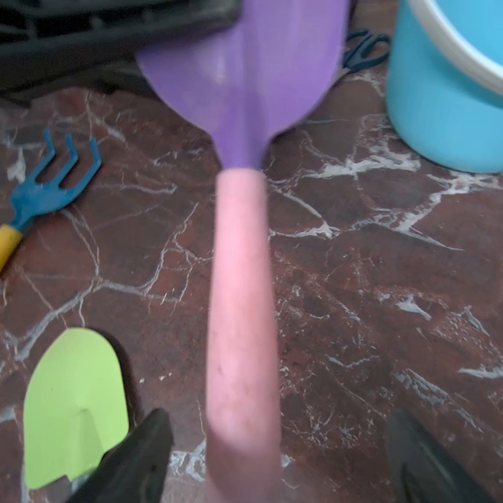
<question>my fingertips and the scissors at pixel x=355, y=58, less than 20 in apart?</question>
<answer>Yes</answer>
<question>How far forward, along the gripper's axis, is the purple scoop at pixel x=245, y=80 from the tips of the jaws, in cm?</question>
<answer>5.4</answer>
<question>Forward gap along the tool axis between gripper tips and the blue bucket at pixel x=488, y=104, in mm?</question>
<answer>164</answer>
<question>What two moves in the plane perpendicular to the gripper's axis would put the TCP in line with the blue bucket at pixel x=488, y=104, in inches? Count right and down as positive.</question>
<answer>[+5.7, -3.4]</answer>
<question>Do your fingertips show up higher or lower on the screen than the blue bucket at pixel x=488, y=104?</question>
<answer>Lower</answer>
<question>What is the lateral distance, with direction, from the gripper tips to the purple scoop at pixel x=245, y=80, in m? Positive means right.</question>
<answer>-0.012</answer>
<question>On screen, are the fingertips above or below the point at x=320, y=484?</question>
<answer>Above</answer>
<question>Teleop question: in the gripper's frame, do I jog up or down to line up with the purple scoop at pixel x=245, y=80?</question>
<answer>up</answer>
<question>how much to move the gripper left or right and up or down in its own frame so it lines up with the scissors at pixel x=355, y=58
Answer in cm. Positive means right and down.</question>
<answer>[+9.0, -12.9]</answer>
